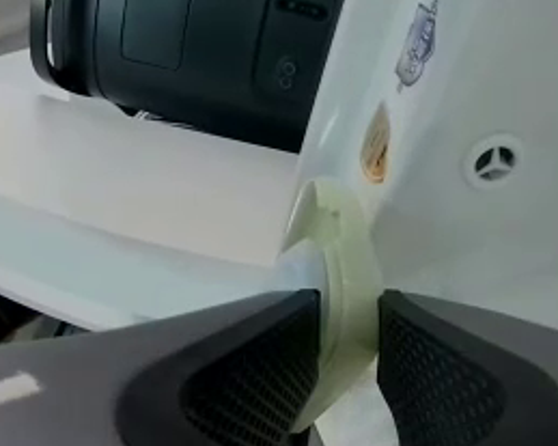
[request] camera to the point at (386, 307) distance pls
[reply] Approx. 10 centimeters.
[request] What is the distance between the point at (203, 328) and the point at (386, 307), measured point to point?
[reply] Approx. 5 centimeters.
[request] Which one is farther, camera-wise: the point at (543, 408) or the point at (358, 52)?
[reply] The point at (358, 52).
